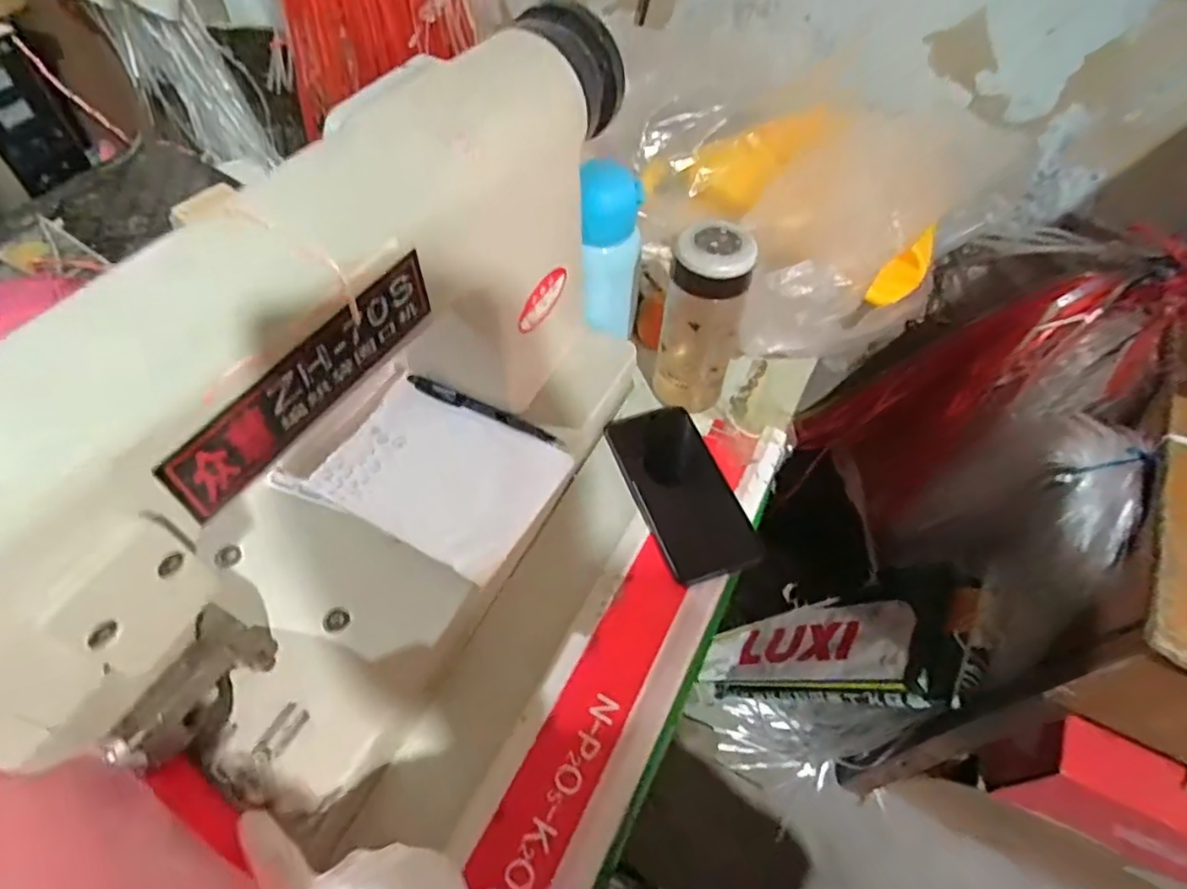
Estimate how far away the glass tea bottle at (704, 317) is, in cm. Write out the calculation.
Opposite edges: (724, 221), (682, 408)
Actual size across the view ≈ 16.6 cm
Apparent size = sqrt((724 - 682)^2 + (408 - 221)^2) = 192 px
Focal length ≈ 650 px
Distance from the camera = focal length * actual size / apparent size = 650 * 16.6 / 192 = 56.2 cm
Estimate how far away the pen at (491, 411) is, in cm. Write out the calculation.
Opposite edges: (406, 379), (558, 439)
Actual size across the view ≈ 13.4 cm
Apparent size = sqrt((558 - 406)^2 + (439 - 379)^2) = 163 px
Distance from the camera = focal length * actual size / apparent size = 650 * 13.4 / 163 = 53.4 cm
